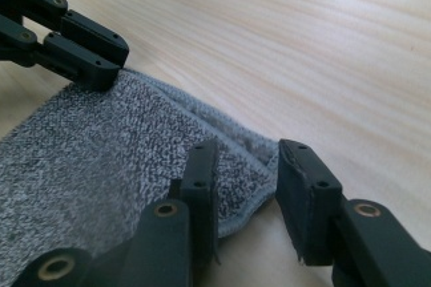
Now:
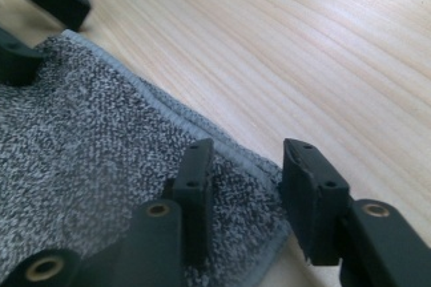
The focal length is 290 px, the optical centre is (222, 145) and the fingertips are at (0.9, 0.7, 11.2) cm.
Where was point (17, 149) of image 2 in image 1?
[76, 144]
